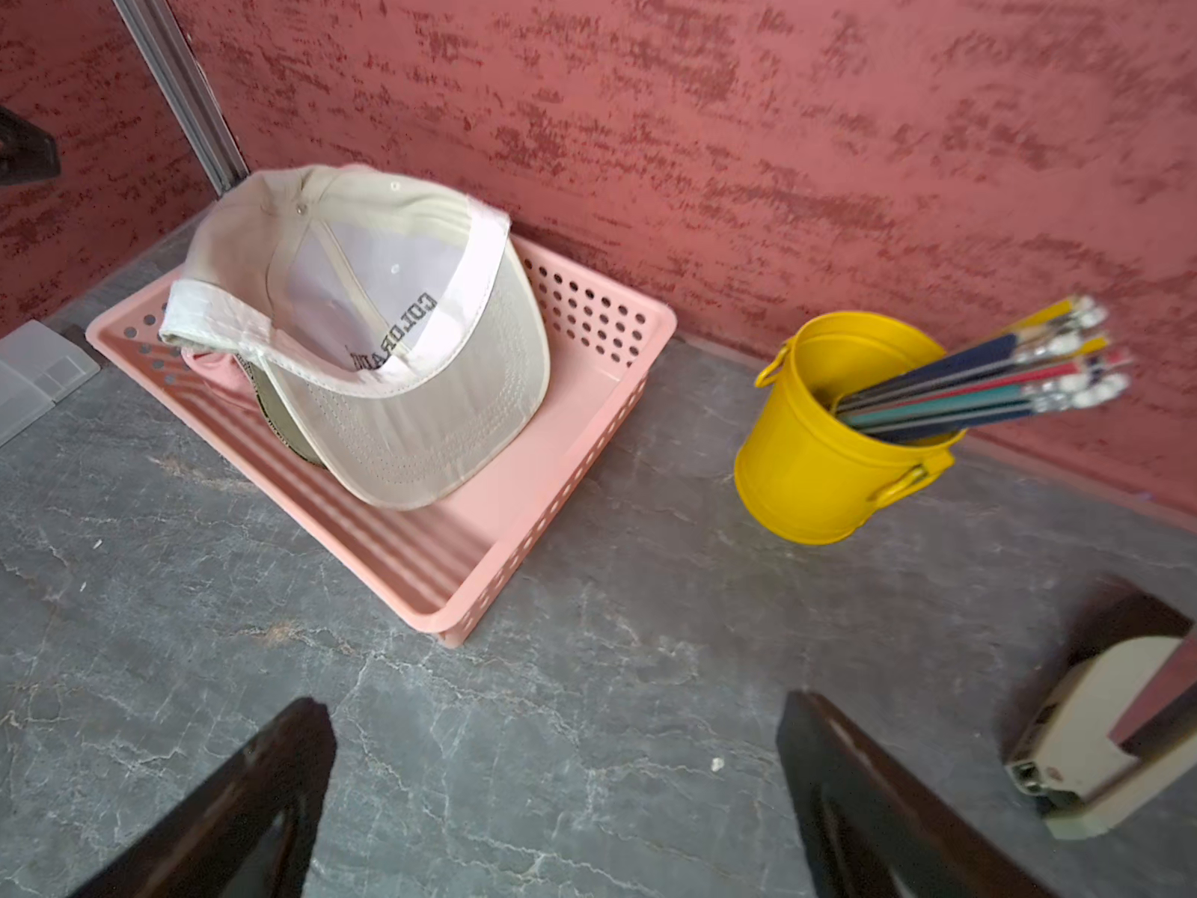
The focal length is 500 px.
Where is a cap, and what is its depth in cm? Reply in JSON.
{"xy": [351, 275], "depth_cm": 39.3}
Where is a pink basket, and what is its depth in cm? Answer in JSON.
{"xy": [441, 556], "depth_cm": 33.6}
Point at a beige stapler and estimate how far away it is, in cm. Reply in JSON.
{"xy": [1124, 727], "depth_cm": 26.5}
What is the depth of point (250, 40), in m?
0.496
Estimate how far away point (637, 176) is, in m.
0.402
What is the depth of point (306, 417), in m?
0.291
